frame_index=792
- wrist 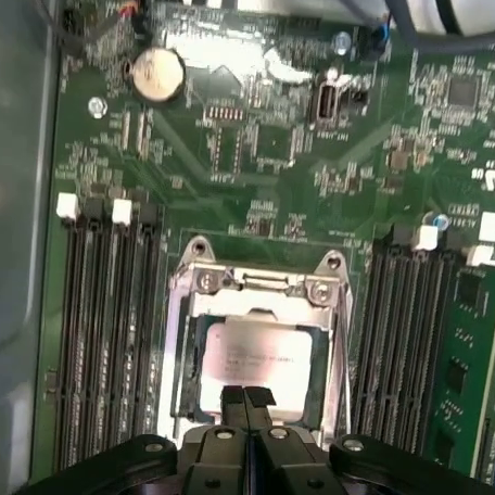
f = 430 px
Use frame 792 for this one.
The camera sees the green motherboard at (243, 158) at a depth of 17.7 centimetres.
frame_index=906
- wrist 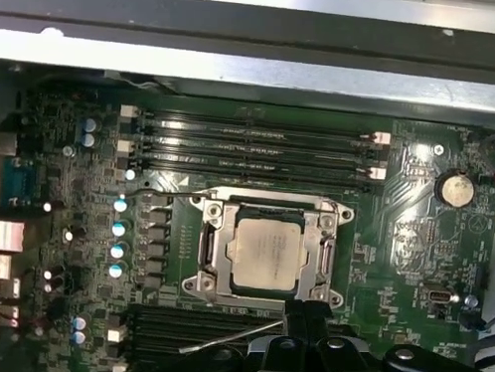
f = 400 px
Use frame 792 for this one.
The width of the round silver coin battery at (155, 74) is 2.2 centimetres.
